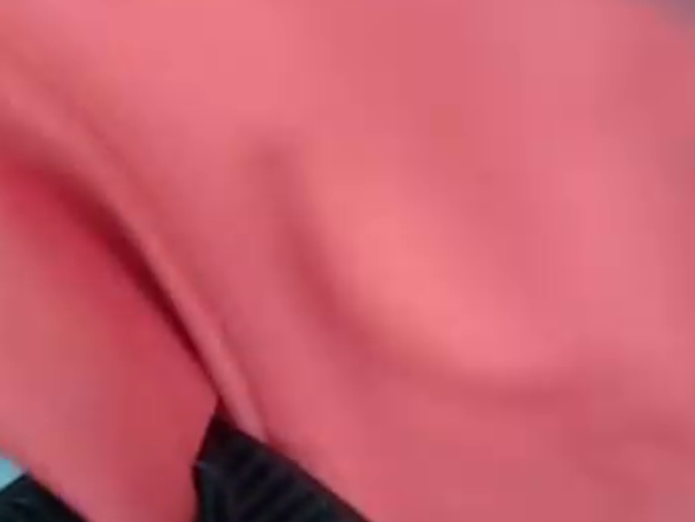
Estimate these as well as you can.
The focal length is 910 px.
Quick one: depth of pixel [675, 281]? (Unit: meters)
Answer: 0.139 m.
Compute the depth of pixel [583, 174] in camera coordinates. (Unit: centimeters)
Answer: Pixel [583, 174] sits about 13.5 cm away.
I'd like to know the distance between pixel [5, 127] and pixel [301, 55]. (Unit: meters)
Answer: The distance is about 0.044 m.
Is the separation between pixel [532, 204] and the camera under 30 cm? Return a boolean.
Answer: true
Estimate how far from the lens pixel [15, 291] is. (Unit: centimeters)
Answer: It's about 13.1 cm away.
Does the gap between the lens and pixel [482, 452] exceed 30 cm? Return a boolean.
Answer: false
